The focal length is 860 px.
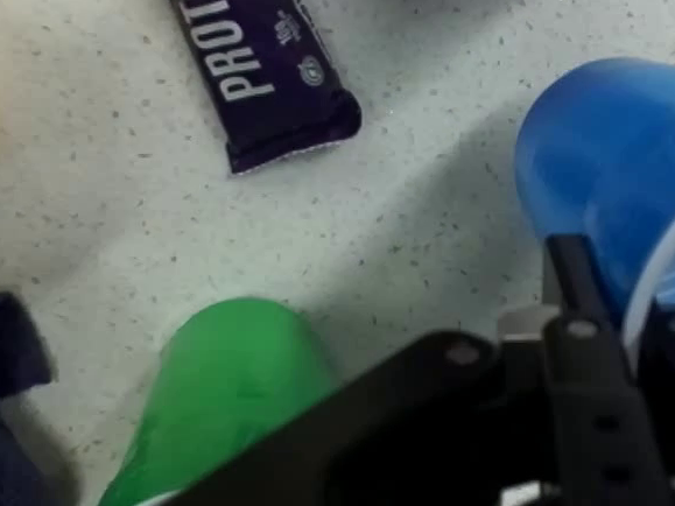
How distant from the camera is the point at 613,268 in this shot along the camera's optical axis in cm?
14.6

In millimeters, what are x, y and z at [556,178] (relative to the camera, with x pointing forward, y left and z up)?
(192, -51, 17)

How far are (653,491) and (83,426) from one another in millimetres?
275

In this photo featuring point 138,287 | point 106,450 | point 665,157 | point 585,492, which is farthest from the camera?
point 106,450

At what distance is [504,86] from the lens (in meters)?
0.288

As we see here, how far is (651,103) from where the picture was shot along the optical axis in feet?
0.544

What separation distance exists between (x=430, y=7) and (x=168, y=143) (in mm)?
97

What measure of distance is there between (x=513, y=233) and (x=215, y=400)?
130 millimetres

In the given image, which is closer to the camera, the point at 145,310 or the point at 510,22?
the point at 510,22

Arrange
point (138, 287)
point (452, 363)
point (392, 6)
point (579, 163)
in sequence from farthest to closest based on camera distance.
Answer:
point (138, 287) → point (392, 6) → point (579, 163) → point (452, 363)

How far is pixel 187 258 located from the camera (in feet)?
0.996

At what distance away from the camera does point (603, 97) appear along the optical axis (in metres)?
0.193

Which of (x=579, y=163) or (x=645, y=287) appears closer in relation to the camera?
(x=645, y=287)

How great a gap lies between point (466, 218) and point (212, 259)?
0.091m

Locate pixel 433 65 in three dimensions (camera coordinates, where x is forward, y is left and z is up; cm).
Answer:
(28.2, -3.2, 6.3)

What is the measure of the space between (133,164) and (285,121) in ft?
0.180

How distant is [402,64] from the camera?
281mm

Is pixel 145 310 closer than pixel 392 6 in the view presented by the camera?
No

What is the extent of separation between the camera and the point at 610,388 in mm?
105

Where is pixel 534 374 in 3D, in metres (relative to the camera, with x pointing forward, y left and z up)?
(0.125, -0.029, -0.018)

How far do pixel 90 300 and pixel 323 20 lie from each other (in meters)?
0.126

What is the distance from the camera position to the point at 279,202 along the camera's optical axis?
0.298m

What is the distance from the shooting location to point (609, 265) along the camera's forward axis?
0.149m
